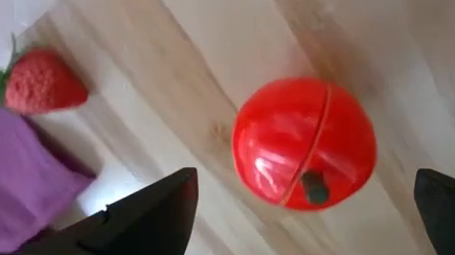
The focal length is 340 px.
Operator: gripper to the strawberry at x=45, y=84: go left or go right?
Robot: From what I can see, left.
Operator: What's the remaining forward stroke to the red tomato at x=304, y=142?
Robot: About 26 mm along the axis.
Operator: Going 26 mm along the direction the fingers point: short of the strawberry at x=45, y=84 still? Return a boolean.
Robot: true
